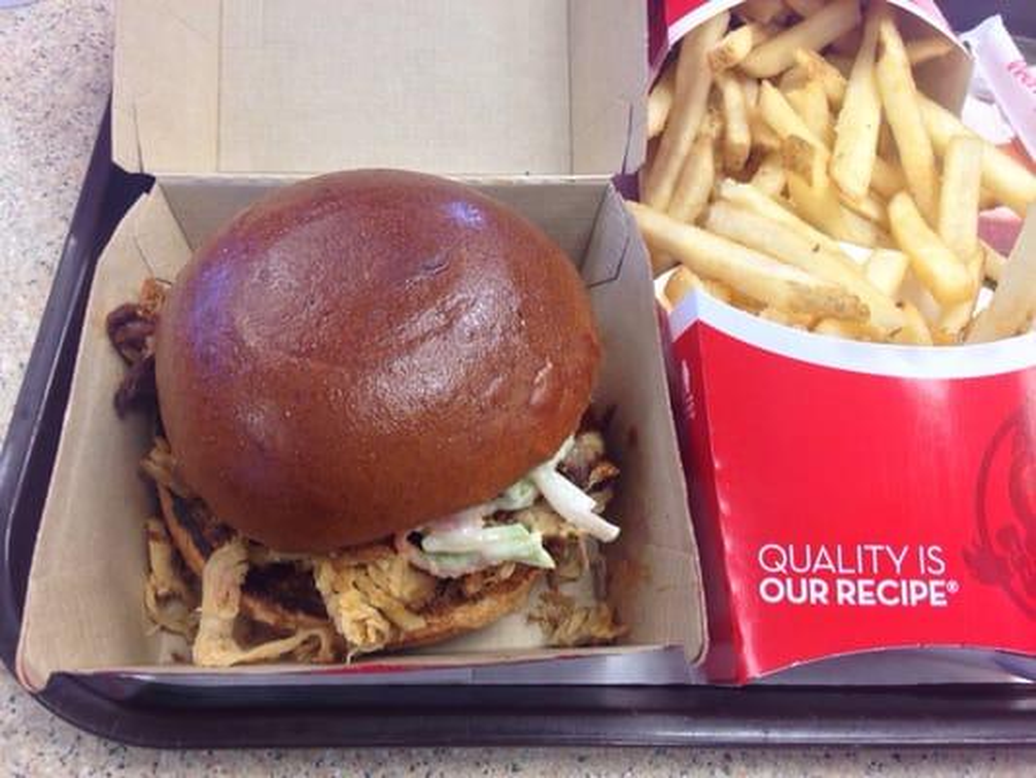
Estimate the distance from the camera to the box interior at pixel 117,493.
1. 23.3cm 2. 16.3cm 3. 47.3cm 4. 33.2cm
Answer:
4.
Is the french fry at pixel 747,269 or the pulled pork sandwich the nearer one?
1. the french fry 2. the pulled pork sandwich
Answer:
2.
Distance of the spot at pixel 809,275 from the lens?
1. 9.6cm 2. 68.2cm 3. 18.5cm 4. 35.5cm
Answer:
4.
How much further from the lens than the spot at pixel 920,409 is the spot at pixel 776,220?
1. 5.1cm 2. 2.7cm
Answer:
1.
